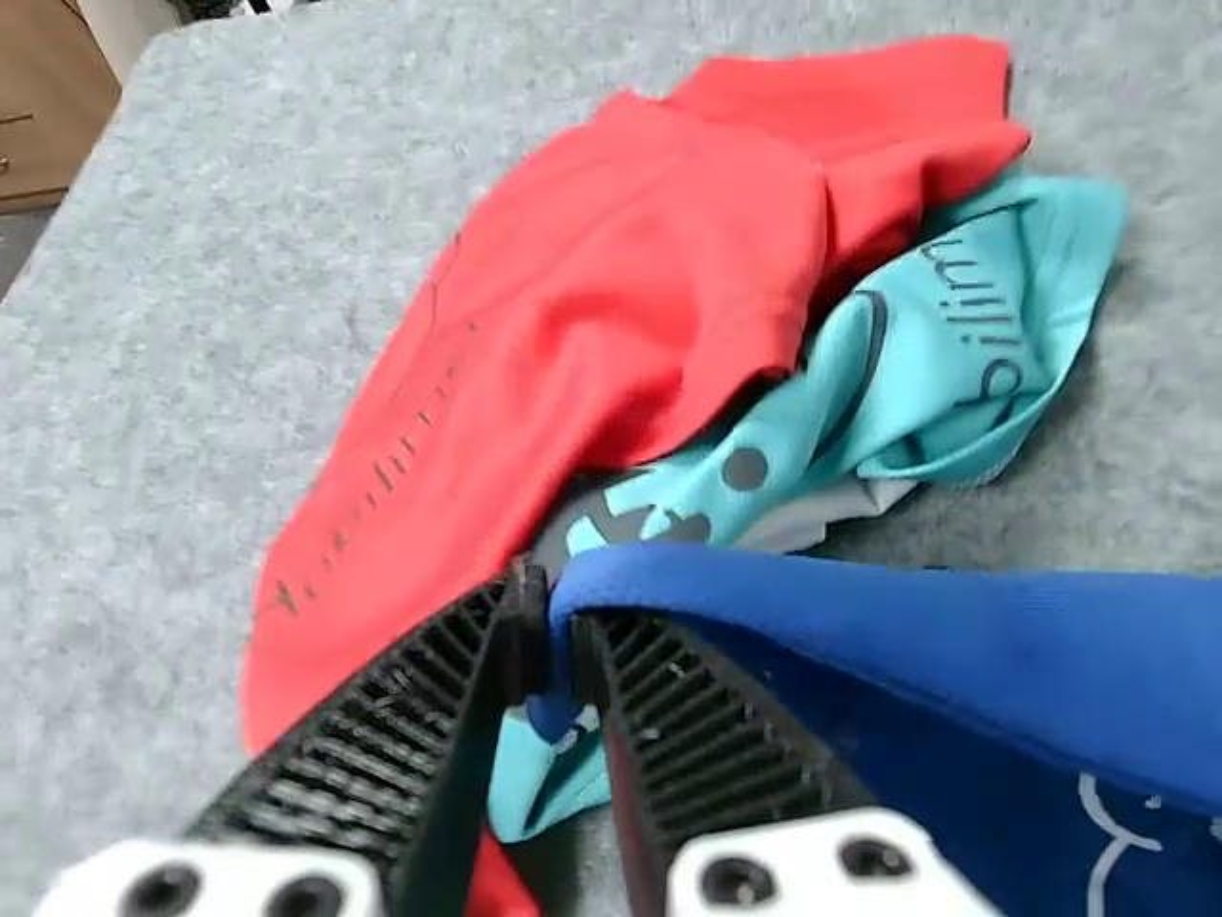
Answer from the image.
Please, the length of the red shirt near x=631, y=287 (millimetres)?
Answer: 243 mm
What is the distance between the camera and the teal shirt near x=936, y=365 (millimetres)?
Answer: 185 mm
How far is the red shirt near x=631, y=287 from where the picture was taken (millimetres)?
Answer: 189 mm
